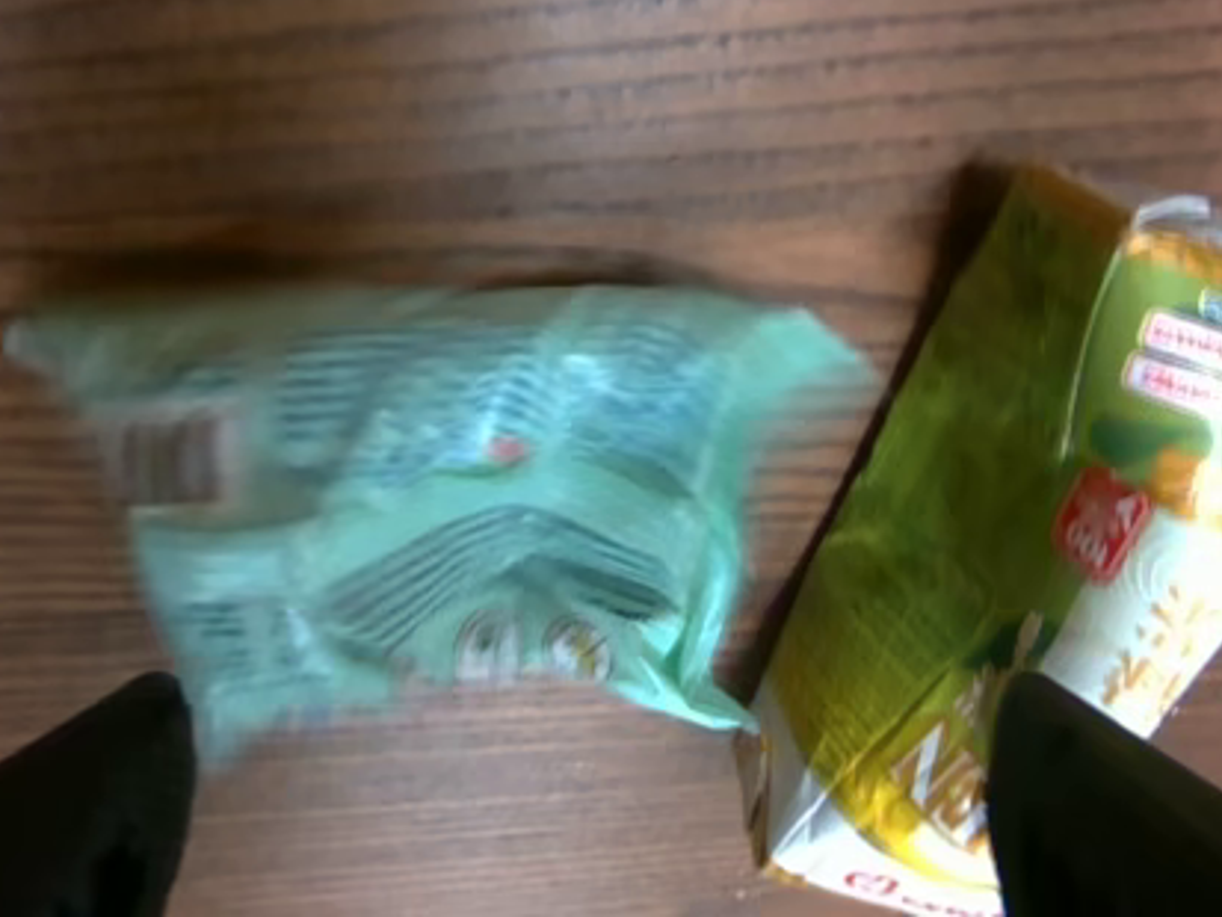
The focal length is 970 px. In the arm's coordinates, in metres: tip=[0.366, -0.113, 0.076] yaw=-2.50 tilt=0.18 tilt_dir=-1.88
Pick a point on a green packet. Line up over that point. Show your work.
Green packet: at (1173, 374)
Going straight down, the gripper lands at: (519, 503)
Error right in the picture ≈ 0.083 m
Error up in the picture ≈ 0.024 m
Picture right, in the arm's axes = (cos(yaw), sin(yaw)) = (cos(-2.50), sin(-2.50)) = (-0.801, -0.598)
Picture up, in the arm's axes = (-sin(yaw), cos(yaw)) = (0.598, -0.801)
Move = error right · picture right + error up · picture up = 0.083 · (-0.801, -0.598) + 0.024 · (0.598, -0.801) = (-0.052, -0.069) m
Target = tip + move = (0.366, -0.113) + (-0.052, -0.069) = (0.314, -0.182) m
Distance to move = √((-0.052)² + (-0.069)²) = 0.086 m
Lined up before moving (within 0.02 m)? 0.086 ≥ 0.02, so no
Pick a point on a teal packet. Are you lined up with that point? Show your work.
Teal packet: at (430, 471)
Going straight down, the gripper lands at: (519, 503)
Error right in the picture ≈ -0.012 m
Error up in the picture ≈ 0.007 m
Picture right, in the arm's axes = (cos(yaw), sin(yaw)) = (cos(-2.50), sin(-2.50)) = (-0.801, -0.598)
Picture up, in the arm's axes = (-sin(yaw), cos(yaw)) = (0.598, -0.801)
Move = error right · picture right + error up · picture up = -0.012 · (-0.801, -0.598) + 0.007 · (0.598, -0.801) = (0.014, 0.002) m
Target = tip + move = (0.366, -0.113) + (0.014, 0.002) = (0.380, -0.111) m
Distance to move = √(0.014² + 0.002²) = 0.014 m
Lined up (within 0.02 m)? 0.014 < 0.02, so yes
